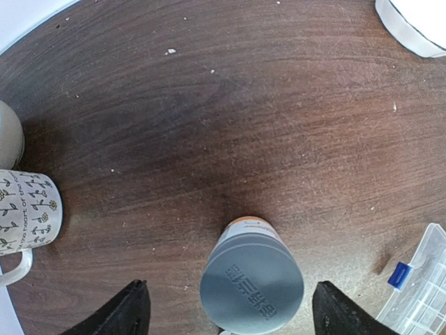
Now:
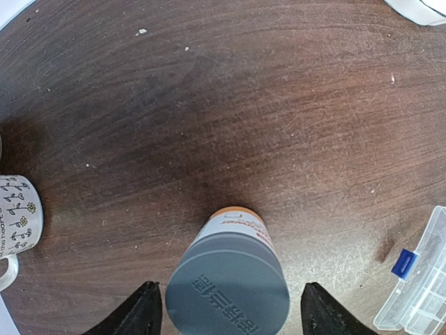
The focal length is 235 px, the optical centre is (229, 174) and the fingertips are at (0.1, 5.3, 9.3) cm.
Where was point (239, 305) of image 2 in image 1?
[262, 291]
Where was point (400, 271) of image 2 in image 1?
[395, 282]
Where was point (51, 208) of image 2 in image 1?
[71, 207]
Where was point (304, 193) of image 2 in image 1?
[311, 208]
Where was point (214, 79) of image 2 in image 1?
[237, 102]
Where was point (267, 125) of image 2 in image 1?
[282, 146]
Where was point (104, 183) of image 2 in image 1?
[128, 188]
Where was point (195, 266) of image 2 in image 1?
[228, 257]
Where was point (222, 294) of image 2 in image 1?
[249, 281]
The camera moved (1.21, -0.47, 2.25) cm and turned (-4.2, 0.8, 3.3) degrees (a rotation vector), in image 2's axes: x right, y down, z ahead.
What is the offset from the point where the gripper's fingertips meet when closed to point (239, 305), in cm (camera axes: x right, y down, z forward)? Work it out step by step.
Same point in image 1: (262, 291)
Lens distortion: significant, but it mostly cancels in the depth
With the camera's turn undone = (262, 291) rotated by (4.2, -0.8, -3.3) degrees = (264, 268)
Parallax in y = 268 - 305 = -37 px
Pixels from centre = 268 - 174 = 94 px
Depth = (focal length * move down - pixels from centre * move ahead) / parallax = (235 * (-0.47) - 94 * 2.25) / (-37) = (-110.45 - 211.5) / (-37) = -321.95 / (-37) = 8.7 cm
Right of the camera ≈ 0.4 cm
Down from the camera ≈ 5.4 cm
From the fingertips = (right, down, depth) - fingertips = (0.4, 5.4, 8.7) - (0.1, 5.3, 9.3) = (0.3, 0.1, -0.6) cm
Between the fingers? yes
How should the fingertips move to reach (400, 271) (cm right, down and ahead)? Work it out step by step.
Same point in image 1: (395, 282)
Lens distortion: significant, but it mostly cancels in the depth
With the camera's turn undone = (395, 282) rotated by (4.2, -0.8, -3.3) degrees = (391, 252)
Parallax in y = 252 - 271 = -19 px
Pixels from centre = 252 - 174 = 78 px
Depth = (focal length * move down - pixels from centre * move ahead) / parallax = (235 * (-0.47) - 78 * 2.25) / (-19) = (-110.45 - 175.5) / (-19) = -285.95 / (-19) = 15.0 cm
Right of the camera ≈ 14.4 cm
Down from the camera ≈ 8.2 cm
From the fingertips = (right, down, depth) - fingertips = (14.4, 8.2, 15.0) - (0.1, 5.3, 9.3) = (14.3, 2.9, 5.7) cm
Between the fingers? no
